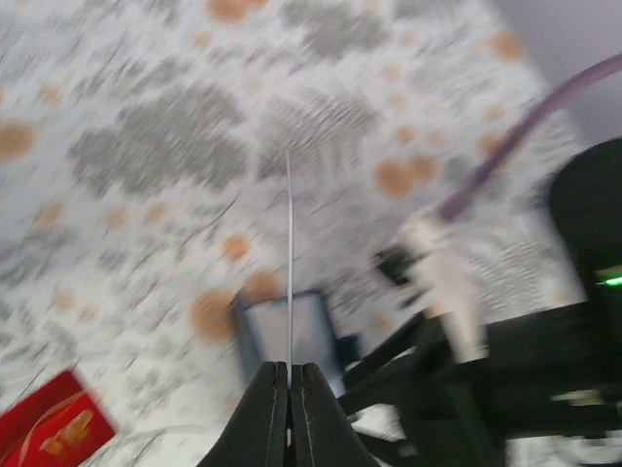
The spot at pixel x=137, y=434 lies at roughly 10.4 in from the camera.
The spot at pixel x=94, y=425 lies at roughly 10.1 in from the camera.
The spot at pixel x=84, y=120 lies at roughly 12.7 in from the camera.
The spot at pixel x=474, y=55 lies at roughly 20.7 in from the camera.
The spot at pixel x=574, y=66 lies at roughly 23.2 in from the camera.
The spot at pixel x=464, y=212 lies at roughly 17.0 in from the camera.
